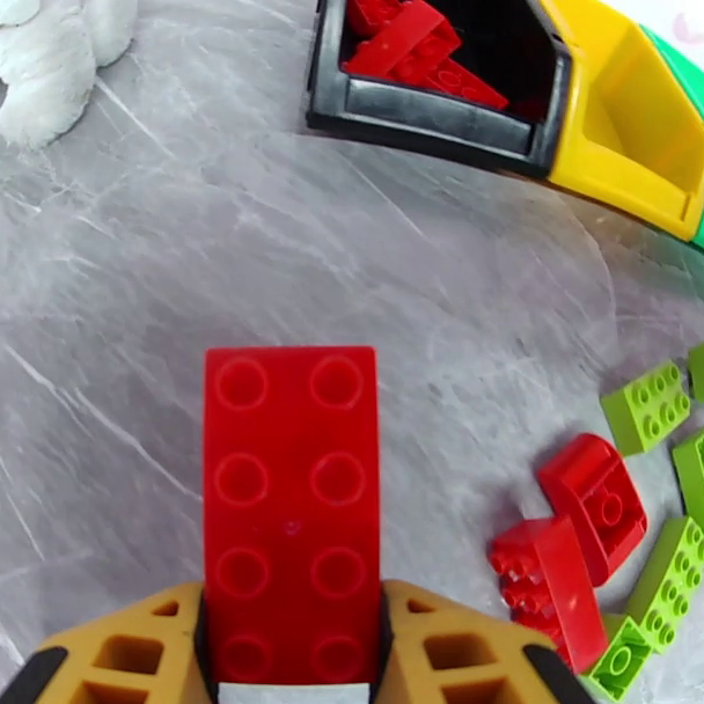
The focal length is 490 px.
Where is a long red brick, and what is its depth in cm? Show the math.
Location: (290, 497)
Opposite edges: (203, 515), (380, 515)
Apparent span = 380 − 203 = 177 px
Physical span ≈ 3.0 cm
Depth = focal length × physical span / apparent span = 490 × 3.0 / 177 = 8.3 cm
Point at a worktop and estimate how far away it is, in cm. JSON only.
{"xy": [56, 349], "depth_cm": 17.5}
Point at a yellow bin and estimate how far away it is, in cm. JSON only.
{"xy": [633, 127], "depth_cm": 24.6}
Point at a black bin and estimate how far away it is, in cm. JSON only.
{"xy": [426, 117], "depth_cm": 18.8}
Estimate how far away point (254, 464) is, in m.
0.08
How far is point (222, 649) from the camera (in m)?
0.07
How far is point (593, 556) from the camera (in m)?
0.16
